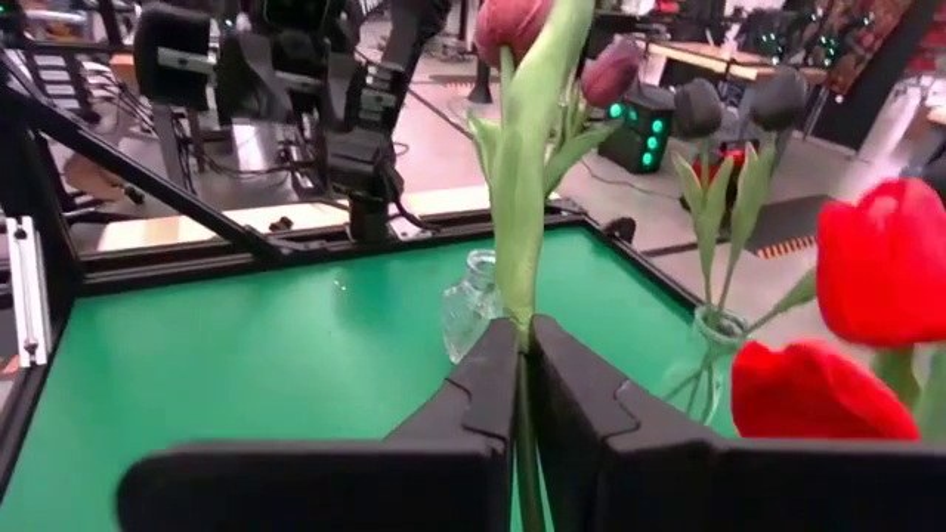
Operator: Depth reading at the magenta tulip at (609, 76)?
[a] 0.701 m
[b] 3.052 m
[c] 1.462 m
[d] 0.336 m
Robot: [d]
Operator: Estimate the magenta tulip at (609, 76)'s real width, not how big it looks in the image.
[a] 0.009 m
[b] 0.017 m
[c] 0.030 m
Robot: [c]
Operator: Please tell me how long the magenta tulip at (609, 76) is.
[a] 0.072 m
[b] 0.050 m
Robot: [b]
